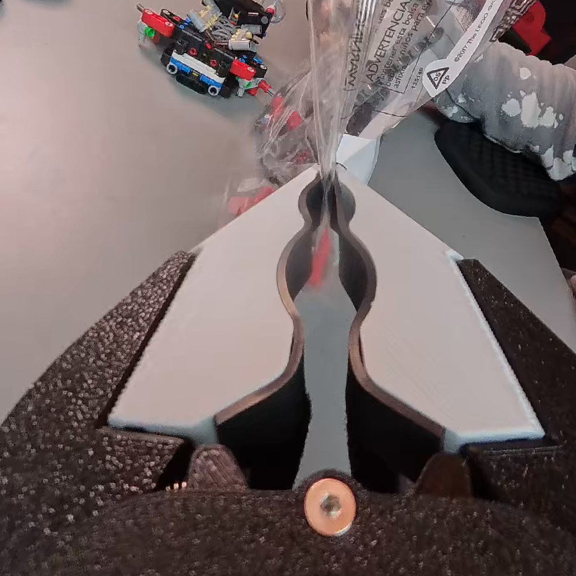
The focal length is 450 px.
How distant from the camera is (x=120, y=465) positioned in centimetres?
6.6

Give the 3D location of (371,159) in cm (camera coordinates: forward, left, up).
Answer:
(14.9, -3.0, 4.6)

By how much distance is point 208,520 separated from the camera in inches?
2.22

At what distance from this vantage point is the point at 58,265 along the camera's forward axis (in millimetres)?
212

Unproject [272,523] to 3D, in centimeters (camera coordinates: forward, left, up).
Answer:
(5.5, 0.1, -2.5)

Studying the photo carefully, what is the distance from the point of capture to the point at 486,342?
77 millimetres

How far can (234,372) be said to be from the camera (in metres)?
0.08

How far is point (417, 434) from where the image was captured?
0.07 m

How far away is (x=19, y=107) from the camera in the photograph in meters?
0.25

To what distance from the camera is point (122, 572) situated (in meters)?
0.05

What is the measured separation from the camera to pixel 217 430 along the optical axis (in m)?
0.07
